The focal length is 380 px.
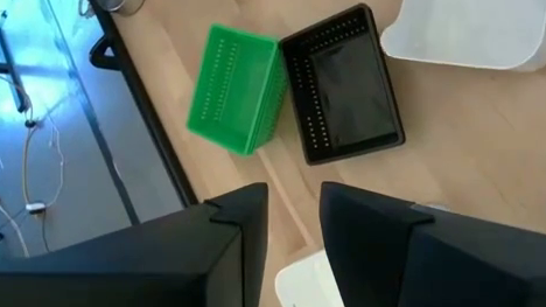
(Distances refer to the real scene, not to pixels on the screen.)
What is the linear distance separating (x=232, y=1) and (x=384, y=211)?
561mm

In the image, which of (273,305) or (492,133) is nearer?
(492,133)

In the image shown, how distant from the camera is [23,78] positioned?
2.550 meters

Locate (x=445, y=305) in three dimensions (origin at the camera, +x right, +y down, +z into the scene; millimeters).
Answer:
(25, 22, 56)

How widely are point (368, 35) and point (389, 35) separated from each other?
3.3cm

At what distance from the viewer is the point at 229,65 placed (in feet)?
1.790

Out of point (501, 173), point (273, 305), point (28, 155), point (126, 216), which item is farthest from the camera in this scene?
point (28, 155)

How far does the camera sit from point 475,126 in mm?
400

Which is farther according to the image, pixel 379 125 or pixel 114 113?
pixel 114 113

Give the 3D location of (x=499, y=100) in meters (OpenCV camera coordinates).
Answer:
(0.229, -0.053, 0.387)

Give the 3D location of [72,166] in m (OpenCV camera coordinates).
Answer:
(-1.218, 0.078, 2.247)

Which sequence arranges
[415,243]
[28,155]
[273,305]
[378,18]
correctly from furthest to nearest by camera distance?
1. [28,155]
2. [273,305]
3. [378,18]
4. [415,243]

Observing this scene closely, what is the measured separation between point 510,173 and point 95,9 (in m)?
0.744

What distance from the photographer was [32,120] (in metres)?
2.502

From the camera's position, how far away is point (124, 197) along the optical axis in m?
1.991

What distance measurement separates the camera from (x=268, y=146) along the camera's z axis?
1.777 ft

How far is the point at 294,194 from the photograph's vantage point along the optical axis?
1.710 ft

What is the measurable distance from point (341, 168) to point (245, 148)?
124 millimetres

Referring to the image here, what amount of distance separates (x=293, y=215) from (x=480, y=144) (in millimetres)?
244

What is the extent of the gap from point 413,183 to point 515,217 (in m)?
0.101

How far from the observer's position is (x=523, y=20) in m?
0.373

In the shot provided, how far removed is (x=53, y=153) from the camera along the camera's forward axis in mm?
2367

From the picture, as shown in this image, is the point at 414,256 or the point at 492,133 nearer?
the point at 414,256
